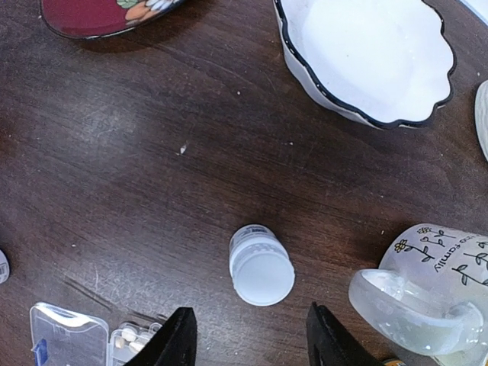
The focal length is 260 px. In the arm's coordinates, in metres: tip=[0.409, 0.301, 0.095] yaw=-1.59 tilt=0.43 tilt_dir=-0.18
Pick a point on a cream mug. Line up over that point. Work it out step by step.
Cream mug: pixel (424, 299)
Going straight down, the gripper lands at: (248, 296)
Gap right in the image ≈ 0.102 m
Gap up in the image ≈ -0.016 m
Image right, in the arm's axes = (cos(yaw), sin(yaw)) = (cos(-1.59), sin(-1.59)) = (-0.019, -1.000)
Image up, in the arm's axes = (-sin(yaw), cos(yaw)) = (1.000, -0.019)
Move = gap right × image right + gap up × image up = 0.102 × (-0.019, -1.000) + (-0.016) × (1.000, -0.019) = (-0.018, -0.102) m
Goal = tip + move = (0.409, 0.301) + (-0.018, -0.102) = (0.391, 0.199) m
Distance to move = √((-0.018)² + (-0.102)²) = 0.104 m
Lined up before moving (within 0.02 m)? 0.104 ≥ 0.02, so no
